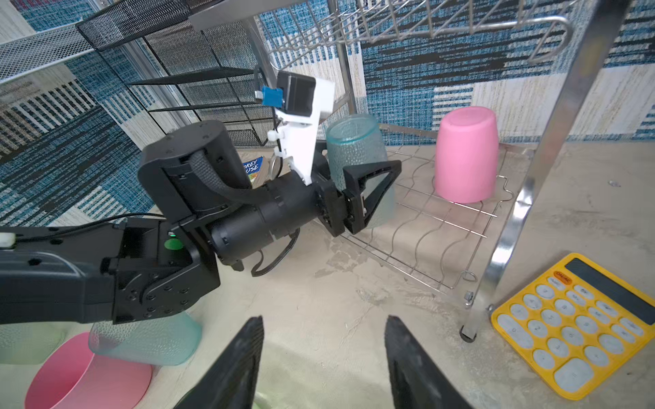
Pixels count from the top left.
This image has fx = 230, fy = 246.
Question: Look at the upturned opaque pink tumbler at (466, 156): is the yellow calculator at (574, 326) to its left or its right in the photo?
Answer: right

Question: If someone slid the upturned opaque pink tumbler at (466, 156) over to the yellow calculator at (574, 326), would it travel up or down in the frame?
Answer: down

